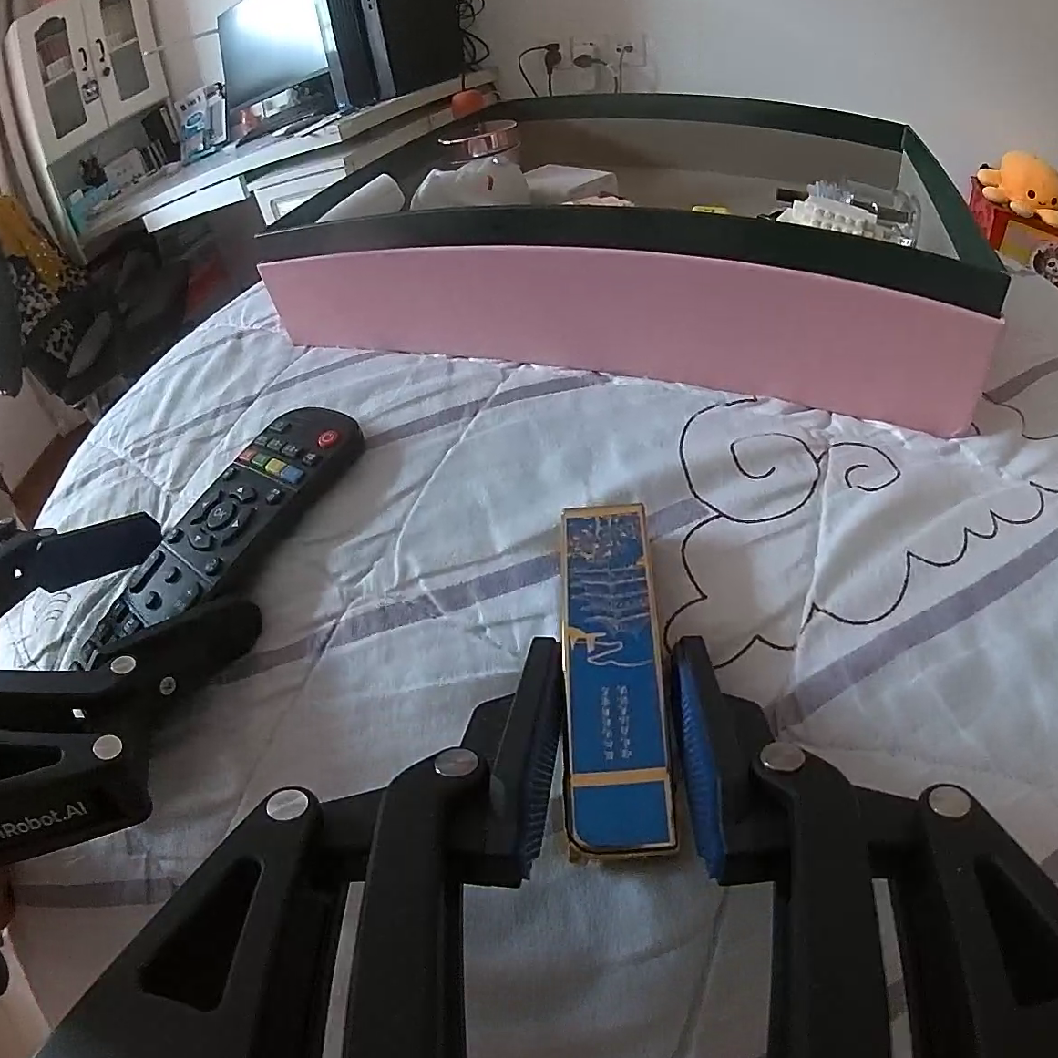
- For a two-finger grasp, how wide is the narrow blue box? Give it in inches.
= 0.7
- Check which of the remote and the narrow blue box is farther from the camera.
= remote
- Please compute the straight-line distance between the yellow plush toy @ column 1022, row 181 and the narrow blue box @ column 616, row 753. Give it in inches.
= 44.6
